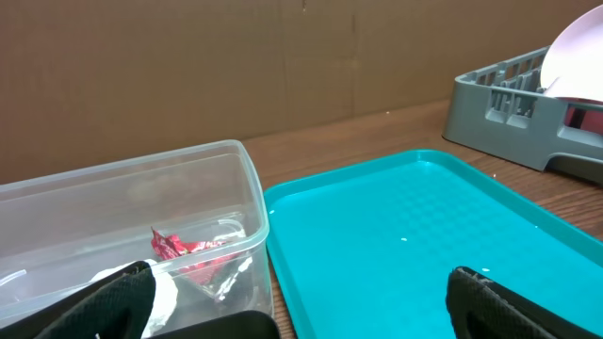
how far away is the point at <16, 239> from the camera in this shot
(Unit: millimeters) 332 mm
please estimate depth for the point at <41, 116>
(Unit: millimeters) 491 mm
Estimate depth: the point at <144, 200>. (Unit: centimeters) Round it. 36 cm
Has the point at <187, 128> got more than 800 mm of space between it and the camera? no
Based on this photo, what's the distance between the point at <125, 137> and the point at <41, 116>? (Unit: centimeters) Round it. 12 cm
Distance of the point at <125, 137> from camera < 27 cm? no
